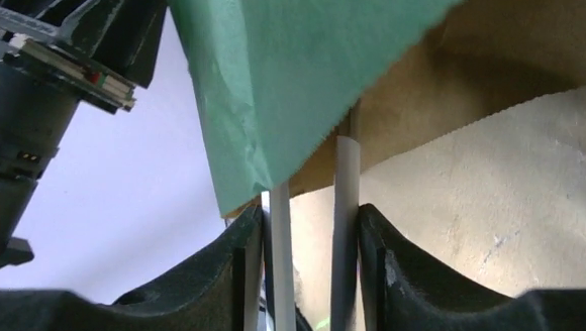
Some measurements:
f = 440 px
### depth from camera for the surface at <65, 226>
[A] 16.0 cm
[B] 31.9 cm
[C] 63.5 cm
[C]

### The surface at <478, 238> is less than 10 cm from camera, true?
[A] No
[B] Yes
[A]

### What is the distance between the camera and the surface at <380, 263>?
[A] 57.5 cm
[B] 16.7 cm
[C] 31.0 cm
[D] 9.0 cm
[D]

### From this vantage point, how far off is the surface at <191, 285>?
[A] 5.3 cm
[B] 7.9 cm
[B]

### What's the difference between how far the surface at <34, 200> is and how far the surface at <432, 200> is from the camera?
[A] 39.2 cm
[B] 64.2 cm
[A]

### Estimate the camera's range to the surface at <388, 321>.
[A] 4.8 cm
[B] 16.3 cm
[C] 10.8 cm
[D] 7.2 cm
[D]

